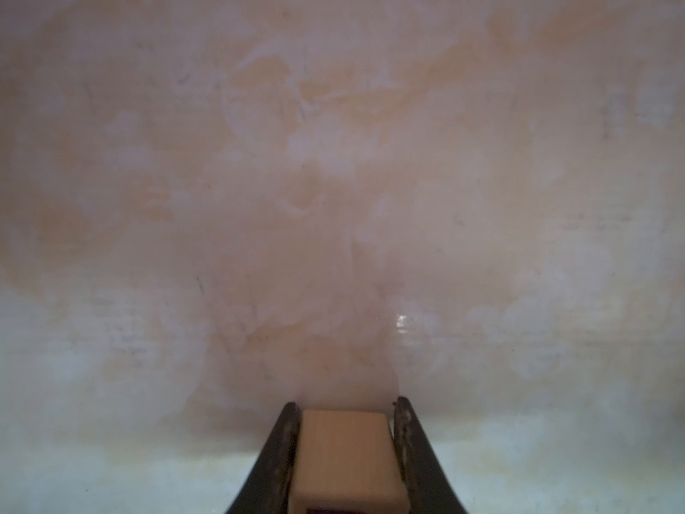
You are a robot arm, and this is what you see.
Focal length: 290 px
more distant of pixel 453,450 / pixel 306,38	Pixel 453,450.
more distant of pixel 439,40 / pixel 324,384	Pixel 324,384.
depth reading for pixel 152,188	77 mm.
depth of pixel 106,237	79 mm.
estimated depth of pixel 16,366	86 mm.
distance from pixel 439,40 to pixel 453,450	123 mm.
